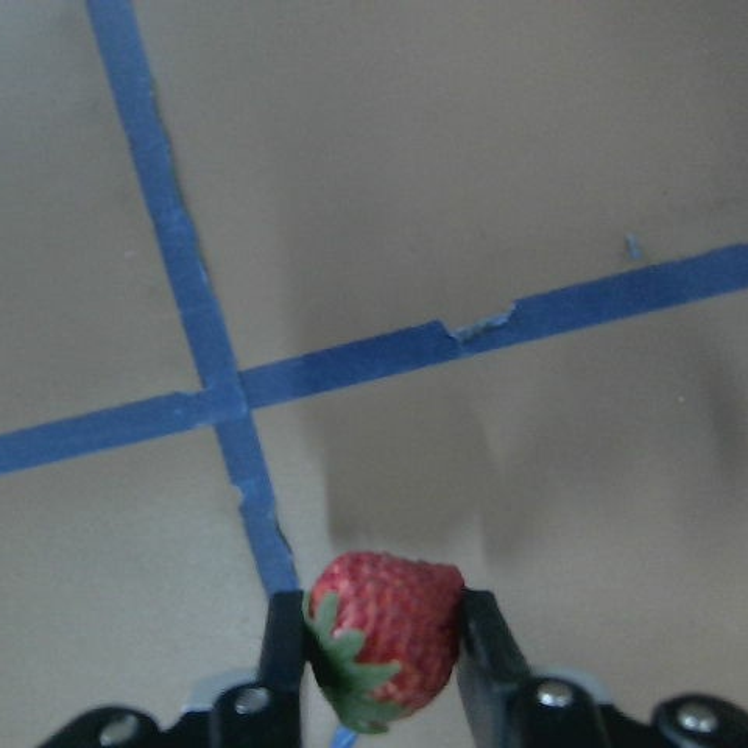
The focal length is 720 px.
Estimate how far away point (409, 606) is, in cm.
13.2
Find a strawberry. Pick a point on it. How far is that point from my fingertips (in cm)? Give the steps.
Where the fingertips would meet: at (381, 637), depth ~ 16.0 cm
Strawberry: at (381, 611), depth ~ 13.0 cm
Ahead = object depth - fingertip depth = 13.0 - 16.0 = -3.0 cm
Right of the fingertips ~ -0.2 cm
Down from the fingertips ~ -1.6 cm
Distance = sqrt(ahead**2 + right**2 + down**2) = sqrt((-3.0)**2 + (-0.2)**2 + (-1.6)**2) = 3.4 cm
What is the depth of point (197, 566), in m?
0.182
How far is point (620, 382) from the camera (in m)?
0.162
